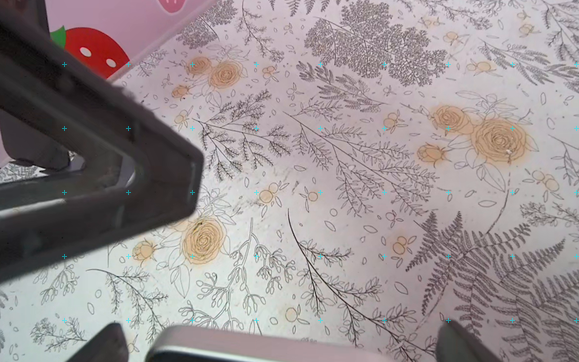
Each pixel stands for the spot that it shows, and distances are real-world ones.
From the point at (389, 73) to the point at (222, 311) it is 0.259 meters.
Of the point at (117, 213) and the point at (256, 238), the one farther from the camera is the point at (256, 238).
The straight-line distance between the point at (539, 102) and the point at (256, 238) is 0.269 meters.
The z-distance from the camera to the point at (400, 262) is 0.255 meters.
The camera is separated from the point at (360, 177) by 0.290 meters.
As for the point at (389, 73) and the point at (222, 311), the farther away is the point at (389, 73).
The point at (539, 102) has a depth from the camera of 0.289 meters.
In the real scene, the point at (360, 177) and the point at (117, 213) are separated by 0.245 meters, point to point.
